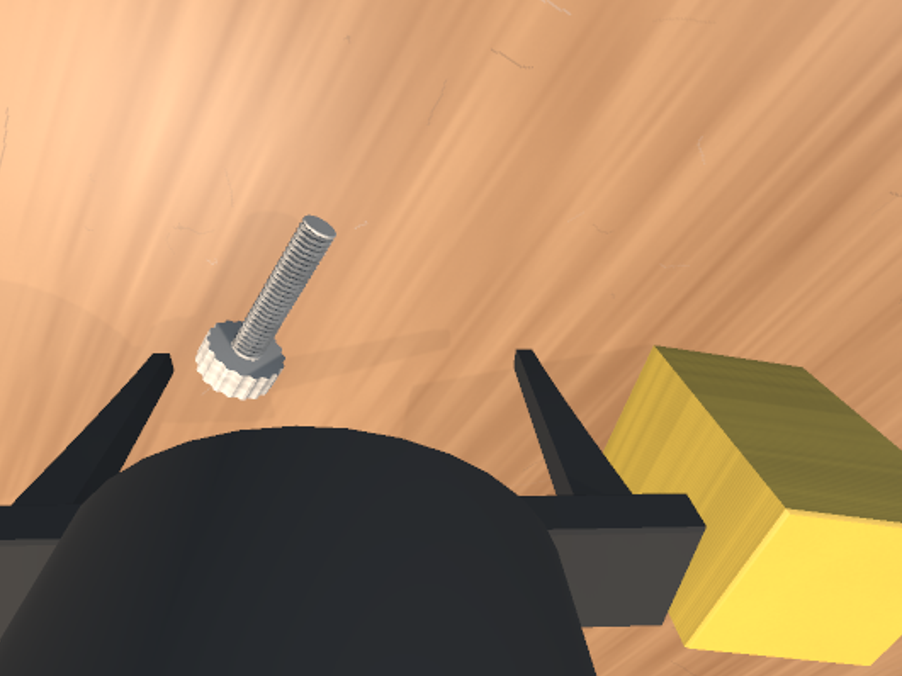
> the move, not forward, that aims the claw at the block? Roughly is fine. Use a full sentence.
Relative to where the gripper currently aims, the block lies 77 mm to the right and 5 mm down.
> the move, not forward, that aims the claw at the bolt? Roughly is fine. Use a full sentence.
Relative to where the gripper currently aims, the bolt lies 23 mm to the left and 2 mm up.
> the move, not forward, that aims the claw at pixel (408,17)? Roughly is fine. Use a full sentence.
Relative to where the gripper currently aims, pixel (408,17) lies 15 mm to the right and 69 mm up.
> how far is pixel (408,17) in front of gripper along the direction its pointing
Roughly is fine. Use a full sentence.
The fingertips would draw level with pixel (408,17) after a forward move of 16 mm.
